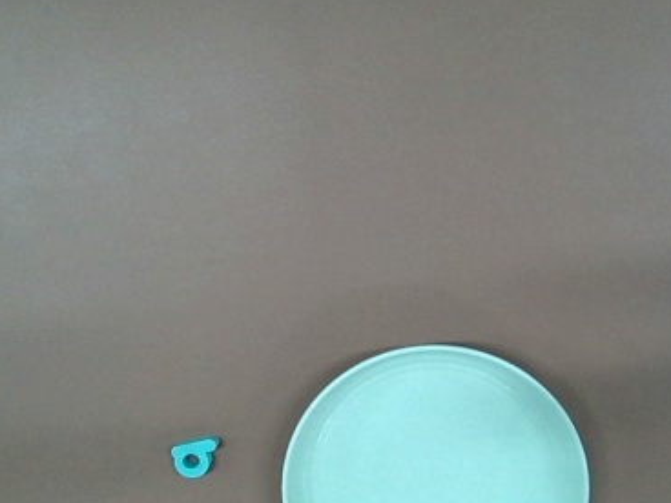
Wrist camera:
**Depth of the spot at (557, 35) from the viewer (inches)? No need to be exact.**
The distance between the camera and the spot at (557, 35) comes out to 17 inches.

**what is distance of the spot at (340, 279) to the camera
Report lengths in inches. No need to be exact.**
The camera sees the spot at (340, 279) at a depth of 18 inches.

**In this photo, does the spot at (289, 381) lie less than 30 inches from the point the shot was taken from?**
yep

